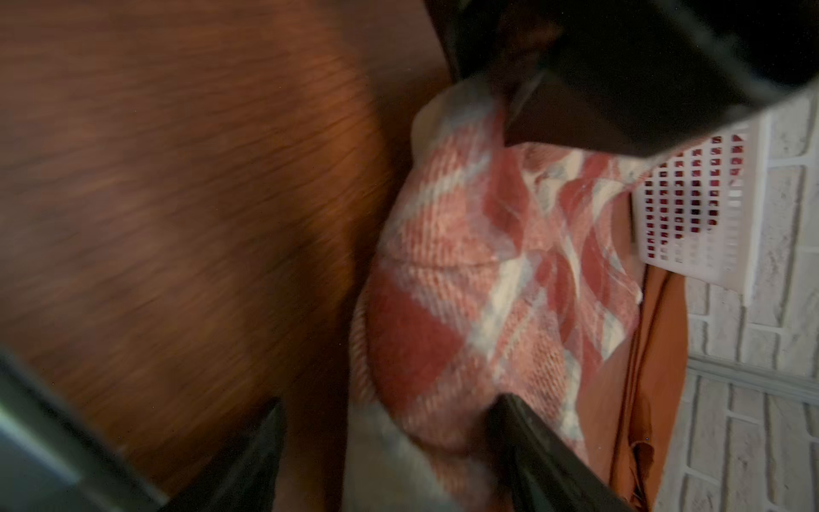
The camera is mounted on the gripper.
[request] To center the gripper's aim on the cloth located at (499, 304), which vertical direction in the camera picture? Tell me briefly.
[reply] Up, as the camera sees it.
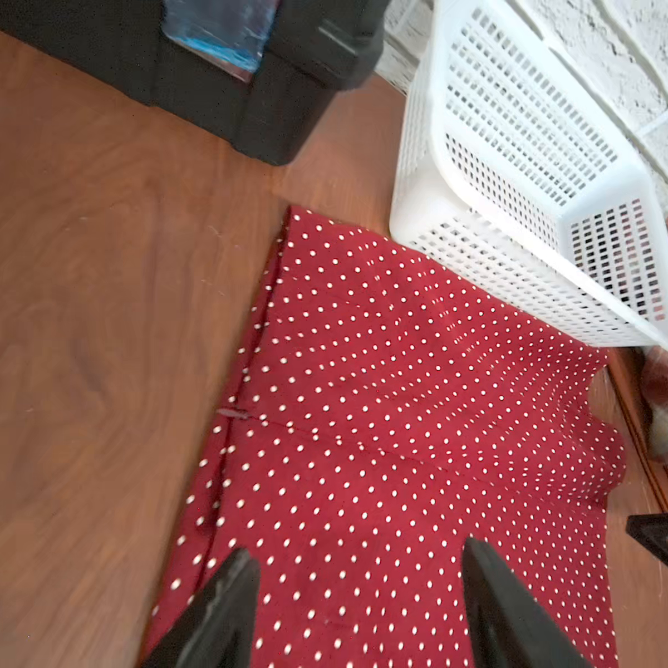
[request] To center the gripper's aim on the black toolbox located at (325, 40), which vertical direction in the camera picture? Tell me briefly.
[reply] Up, as the camera sees it.
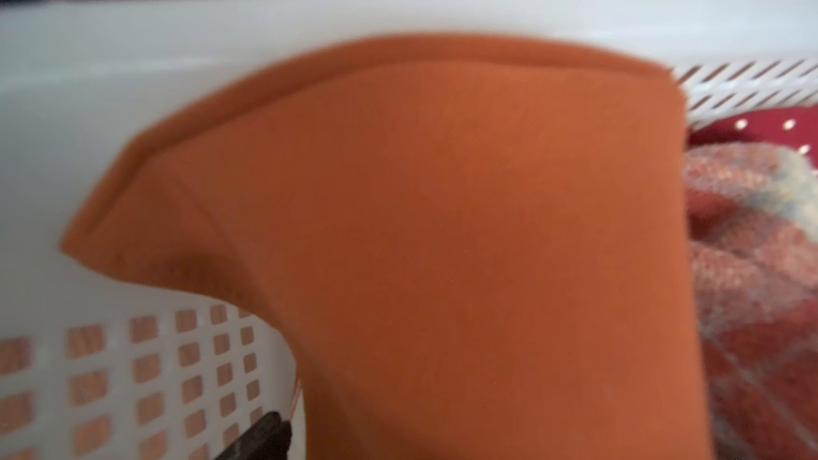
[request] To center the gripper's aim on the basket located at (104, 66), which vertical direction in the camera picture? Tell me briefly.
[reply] Up, as the camera sees it.
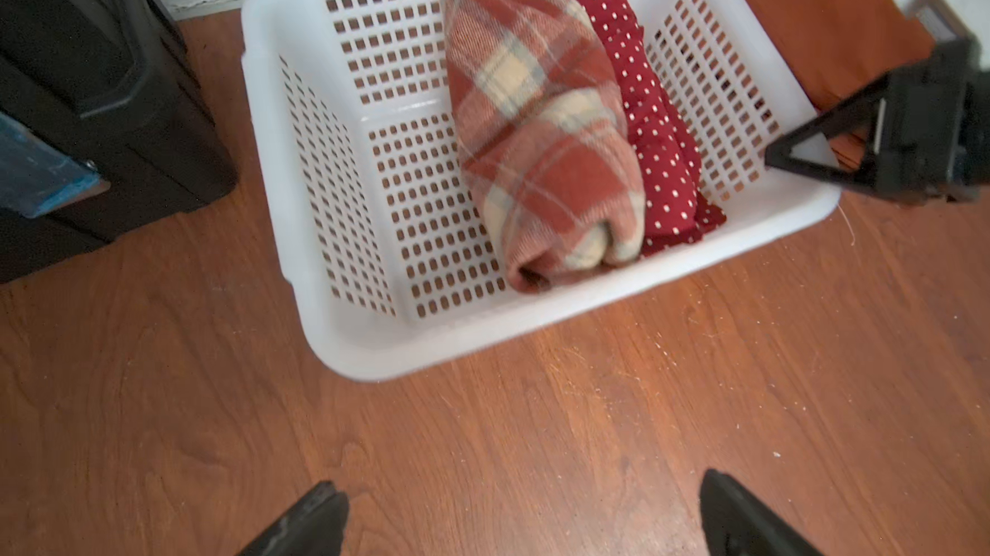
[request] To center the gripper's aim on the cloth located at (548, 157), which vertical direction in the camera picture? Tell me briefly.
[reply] Up, as the camera sees it.
